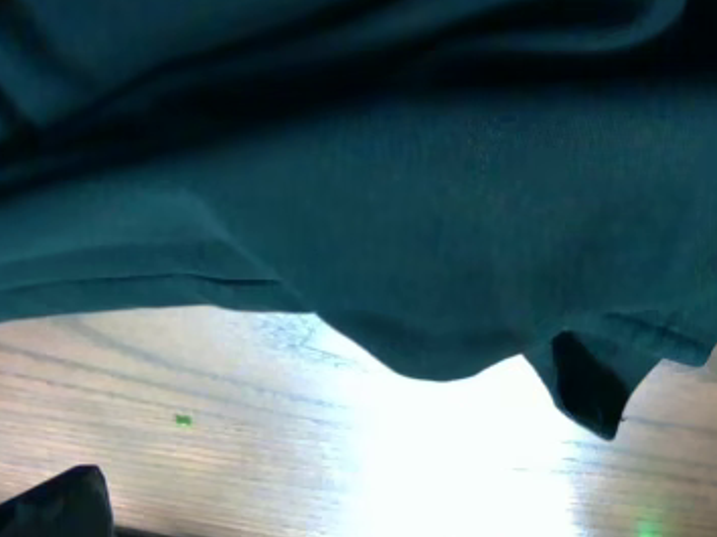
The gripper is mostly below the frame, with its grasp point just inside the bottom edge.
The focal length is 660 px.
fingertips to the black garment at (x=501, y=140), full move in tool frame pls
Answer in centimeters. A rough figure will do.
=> Right 2 centimeters, up 4 centimeters, forward 9 centimeters
